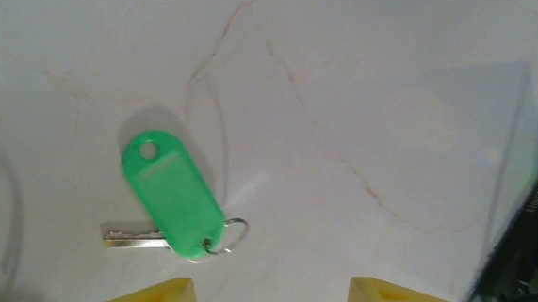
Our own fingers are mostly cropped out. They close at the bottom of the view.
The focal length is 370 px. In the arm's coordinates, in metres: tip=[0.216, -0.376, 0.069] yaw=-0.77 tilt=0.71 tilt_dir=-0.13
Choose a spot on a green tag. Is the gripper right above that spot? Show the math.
Green tag: at (173, 196)
Where the gripper would land: (195, 250)
Error right in the picture ≈ -0.007 m
Error up in the picture ≈ 0.021 m
Picture right, in the arm's axes = (cos(yaw), sin(yaw)) = (cos(-0.77), sin(-0.77)) = (0.718, -0.696)
Picture up, in the arm's axes = (-sin(yaw), cos(yaw)) = (0.696, 0.718)
Move = error right * picture right + error up * picture up = -0.007 * (0.718, -0.696) + 0.021 * (0.696, 0.718) = (0.010, 0.020) m
New position = tip + move = (0.216, -0.376) + (0.010, 0.020) = (0.226, -0.356) m
Distance to move = sqrt(0.010^2 + 0.020^2) = 0.022 m
Lined up (within 0.02 m)? 0.022 >= 0.02, so no
